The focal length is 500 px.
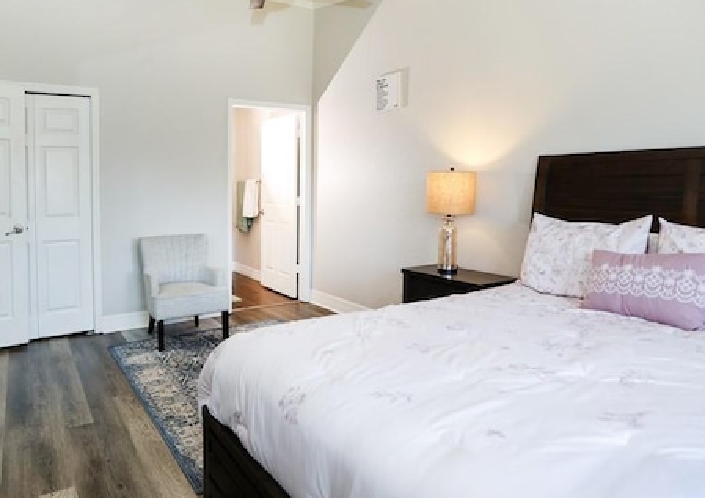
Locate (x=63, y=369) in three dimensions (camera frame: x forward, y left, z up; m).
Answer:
(3.32, 2.04, -0.85)

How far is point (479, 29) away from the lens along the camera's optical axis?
3741mm

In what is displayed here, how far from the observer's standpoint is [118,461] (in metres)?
2.29

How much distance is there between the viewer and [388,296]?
4.63 metres

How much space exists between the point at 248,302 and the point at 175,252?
1.34 meters

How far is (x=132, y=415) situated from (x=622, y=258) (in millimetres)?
2683

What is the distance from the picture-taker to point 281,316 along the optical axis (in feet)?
16.2

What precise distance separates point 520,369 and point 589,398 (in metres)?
0.23

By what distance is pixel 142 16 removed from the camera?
13.5ft

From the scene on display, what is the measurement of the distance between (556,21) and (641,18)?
495 millimetres

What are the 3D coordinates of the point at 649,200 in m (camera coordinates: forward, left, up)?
(2.93, -1.60, 0.27)

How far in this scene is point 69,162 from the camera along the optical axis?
12.7 feet

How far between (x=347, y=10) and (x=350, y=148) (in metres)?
1.32

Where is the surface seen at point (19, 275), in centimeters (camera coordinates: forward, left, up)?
(366, 263, -21)

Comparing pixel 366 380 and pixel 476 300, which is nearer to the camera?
pixel 366 380

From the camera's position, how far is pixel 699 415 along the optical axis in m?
1.37

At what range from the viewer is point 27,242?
371 centimetres

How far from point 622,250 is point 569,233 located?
0.32 m

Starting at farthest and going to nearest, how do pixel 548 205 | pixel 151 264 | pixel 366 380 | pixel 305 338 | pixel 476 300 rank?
1. pixel 151 264
2. pixel 548 205
3. pixel 476 300
4. pixel 305 338
5. pixel 366 380

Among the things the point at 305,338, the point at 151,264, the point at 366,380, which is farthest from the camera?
the point at 151,264

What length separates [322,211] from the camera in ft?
17.3

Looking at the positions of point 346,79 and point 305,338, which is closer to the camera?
point 305,338

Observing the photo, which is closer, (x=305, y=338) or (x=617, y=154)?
(x=305, y=338)
